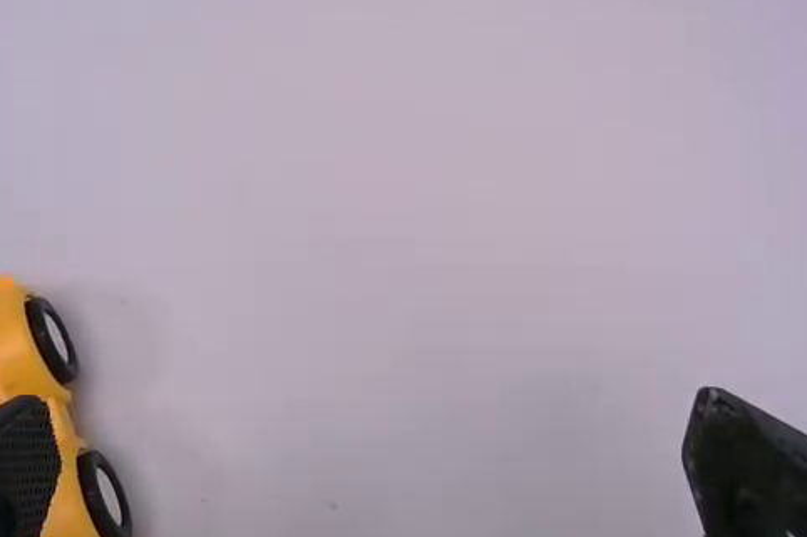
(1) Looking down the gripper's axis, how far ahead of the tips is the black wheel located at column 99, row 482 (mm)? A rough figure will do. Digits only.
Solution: 52
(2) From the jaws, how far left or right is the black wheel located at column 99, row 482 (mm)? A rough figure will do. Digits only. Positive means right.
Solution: -71
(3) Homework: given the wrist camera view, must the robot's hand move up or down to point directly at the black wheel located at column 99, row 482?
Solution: down
